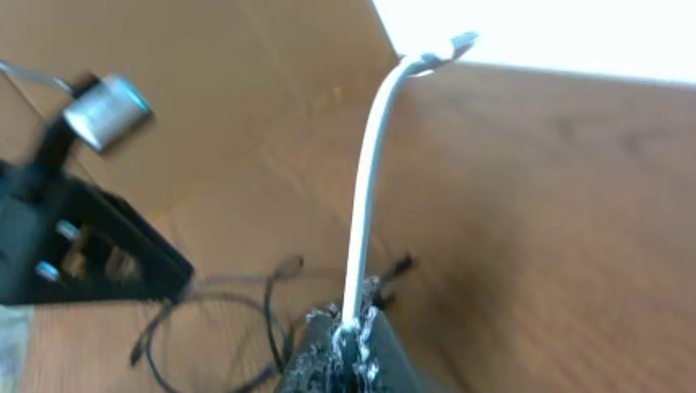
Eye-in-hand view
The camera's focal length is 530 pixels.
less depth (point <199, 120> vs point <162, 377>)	point <162, 377>
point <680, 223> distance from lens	0.404 m
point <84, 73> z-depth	0.833 m
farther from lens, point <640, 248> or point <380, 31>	point <380, 31>
